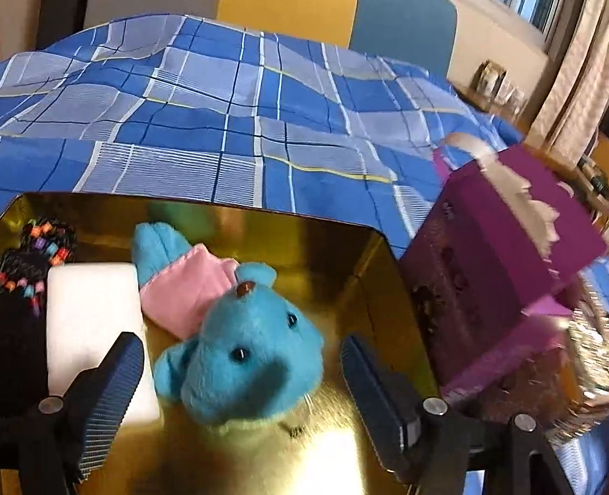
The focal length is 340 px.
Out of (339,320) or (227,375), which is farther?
(339,320)

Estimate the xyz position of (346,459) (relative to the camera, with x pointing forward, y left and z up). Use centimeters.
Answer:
(17.6, -3.1, -12.5)

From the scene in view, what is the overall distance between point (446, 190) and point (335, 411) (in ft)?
0.499

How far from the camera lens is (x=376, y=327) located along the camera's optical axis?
0.775 ft

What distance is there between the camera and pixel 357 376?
9.8 cm

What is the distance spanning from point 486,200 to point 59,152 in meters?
0.379

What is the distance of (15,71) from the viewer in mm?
409

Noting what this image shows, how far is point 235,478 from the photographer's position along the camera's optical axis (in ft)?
0.496

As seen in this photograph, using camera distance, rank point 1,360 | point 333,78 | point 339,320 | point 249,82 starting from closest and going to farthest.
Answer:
point 1,360 < point 339,320 < point 249,82 < point 333,78

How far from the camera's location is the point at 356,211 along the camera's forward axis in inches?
13.99

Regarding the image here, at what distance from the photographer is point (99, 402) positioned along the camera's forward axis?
0.221 feet

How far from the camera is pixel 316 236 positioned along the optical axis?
0.814ft

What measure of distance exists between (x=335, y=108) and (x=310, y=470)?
59.0cm

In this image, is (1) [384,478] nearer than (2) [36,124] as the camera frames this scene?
Yes

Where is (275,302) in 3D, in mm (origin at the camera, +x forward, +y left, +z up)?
(156, 13, -25)

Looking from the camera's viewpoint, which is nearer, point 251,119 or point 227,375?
point 227,375

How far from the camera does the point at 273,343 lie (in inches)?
5.90

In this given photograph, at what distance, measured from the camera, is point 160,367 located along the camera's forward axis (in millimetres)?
160

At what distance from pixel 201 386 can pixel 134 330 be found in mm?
57

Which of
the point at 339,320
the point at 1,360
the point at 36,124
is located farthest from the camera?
the point at 36,124

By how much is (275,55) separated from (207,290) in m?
0.596

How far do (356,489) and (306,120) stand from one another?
50.9 cm

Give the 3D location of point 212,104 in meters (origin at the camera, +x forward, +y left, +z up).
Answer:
(0.474, 0.133, 0.218)
